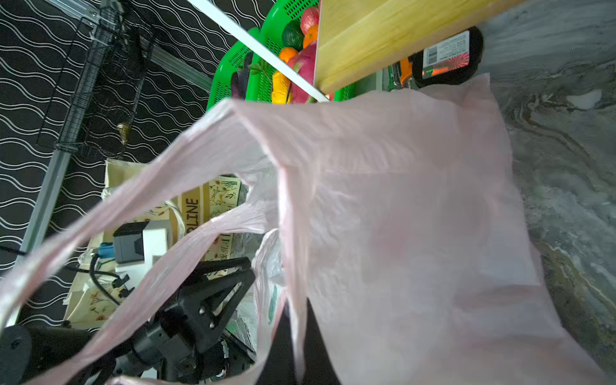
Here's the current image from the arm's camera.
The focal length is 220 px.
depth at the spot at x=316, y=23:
0.477 metres
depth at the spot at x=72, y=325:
0.388 metres
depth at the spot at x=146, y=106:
0.692 metres
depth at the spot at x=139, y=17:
0.592 metres
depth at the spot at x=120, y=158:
0.636 metres
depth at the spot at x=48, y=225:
0.515 metres
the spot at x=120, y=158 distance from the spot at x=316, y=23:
0.643 metres
